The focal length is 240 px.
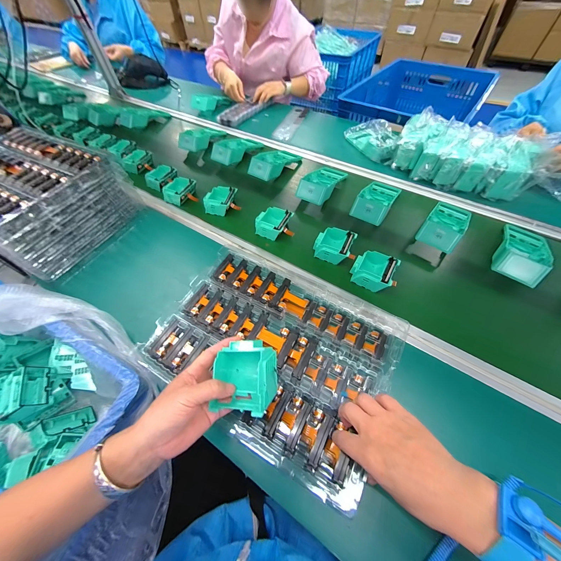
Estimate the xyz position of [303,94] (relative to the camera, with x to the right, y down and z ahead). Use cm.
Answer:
(10.4, -84.4, 107.2)

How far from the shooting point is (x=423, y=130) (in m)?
0.687

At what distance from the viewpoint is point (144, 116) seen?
94.0 centimetres

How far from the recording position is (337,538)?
0.971ft

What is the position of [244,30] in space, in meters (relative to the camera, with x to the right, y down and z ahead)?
(-0.149, -1.034, 0.976)

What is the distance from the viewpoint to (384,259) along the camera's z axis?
493mm

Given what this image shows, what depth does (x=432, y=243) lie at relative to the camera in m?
0.530

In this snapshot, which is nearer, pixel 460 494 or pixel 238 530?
pixel 460 494

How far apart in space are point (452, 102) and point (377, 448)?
1.758m

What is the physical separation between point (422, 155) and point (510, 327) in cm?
50.8

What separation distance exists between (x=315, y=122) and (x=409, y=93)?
863 millimetres

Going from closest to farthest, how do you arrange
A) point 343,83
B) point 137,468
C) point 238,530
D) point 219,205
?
point 137,468
point 238,530
point 219,205
point 343,83

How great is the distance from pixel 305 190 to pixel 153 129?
791 millimetres

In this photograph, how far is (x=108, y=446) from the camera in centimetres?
23.6

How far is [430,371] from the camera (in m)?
0.627

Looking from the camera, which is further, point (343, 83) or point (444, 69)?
point (343, 83)

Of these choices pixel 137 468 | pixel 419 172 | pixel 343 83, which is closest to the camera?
pixel 137 468

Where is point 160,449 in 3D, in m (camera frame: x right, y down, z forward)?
(-0.123, 0.174, 0.243)

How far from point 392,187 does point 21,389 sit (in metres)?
0.924

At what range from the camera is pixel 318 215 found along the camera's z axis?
25.15 inches

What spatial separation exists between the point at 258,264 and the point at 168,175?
45.0cm

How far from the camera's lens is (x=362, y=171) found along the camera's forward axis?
74.3cm

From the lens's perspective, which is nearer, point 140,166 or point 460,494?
point 460,494
